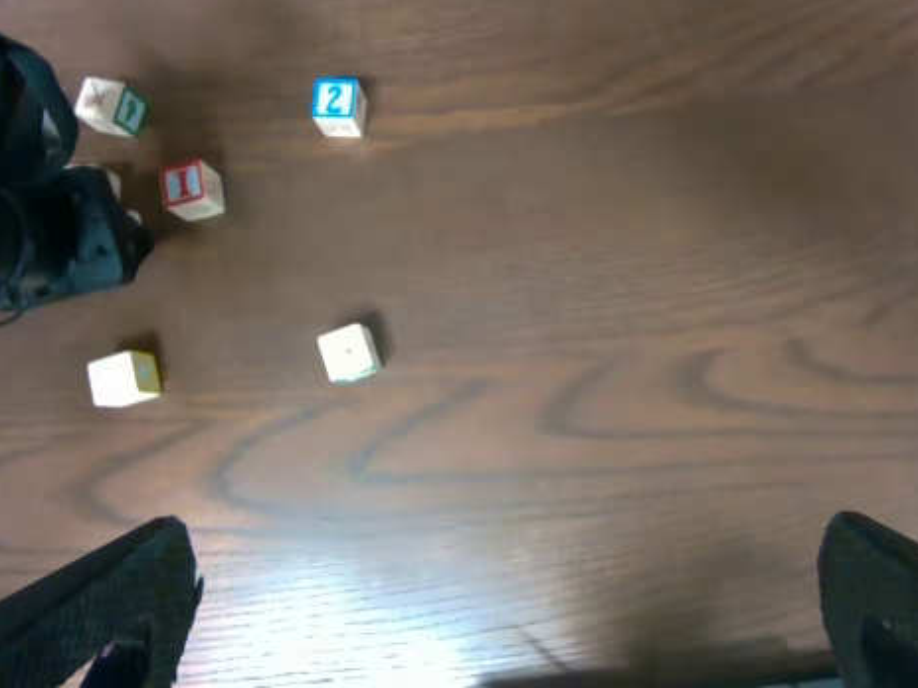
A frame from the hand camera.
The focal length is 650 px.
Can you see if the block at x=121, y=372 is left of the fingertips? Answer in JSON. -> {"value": true}
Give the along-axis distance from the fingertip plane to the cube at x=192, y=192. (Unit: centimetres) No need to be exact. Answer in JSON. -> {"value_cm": 37}
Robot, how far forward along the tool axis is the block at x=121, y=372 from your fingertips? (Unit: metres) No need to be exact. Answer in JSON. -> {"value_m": 0.30}
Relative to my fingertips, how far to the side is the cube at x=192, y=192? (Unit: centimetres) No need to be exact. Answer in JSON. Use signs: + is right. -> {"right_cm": -21}
